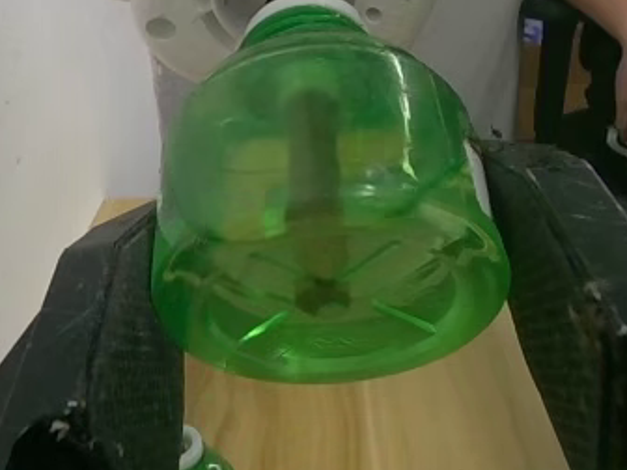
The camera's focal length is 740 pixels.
How far are the surface at (234, 258) and the green bottle at (321, 217) from each other, in cm? Return JSON.

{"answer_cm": 1.1}

Say the depth of the surface at (557, 15). I need it in cm. Return JSON.

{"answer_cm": 93.5}

What's the depth to the green bottle at (321, 217), in cm? Return JSON.

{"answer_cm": 7.6}

